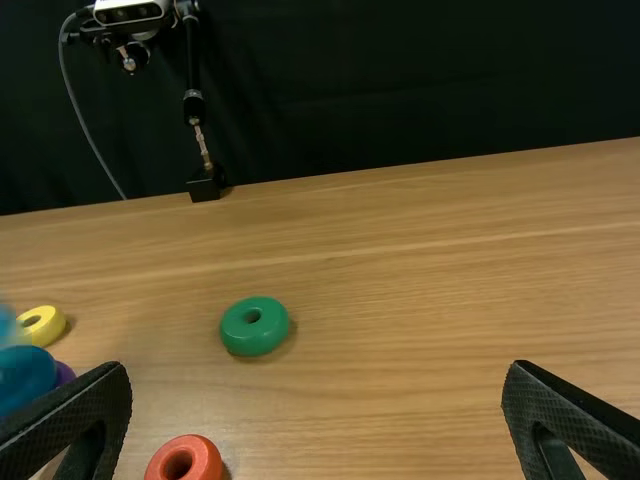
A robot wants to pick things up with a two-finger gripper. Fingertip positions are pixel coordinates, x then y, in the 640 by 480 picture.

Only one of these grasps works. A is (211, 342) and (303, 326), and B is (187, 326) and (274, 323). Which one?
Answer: A

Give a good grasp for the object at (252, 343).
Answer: [[210, 347], [301, 315]]

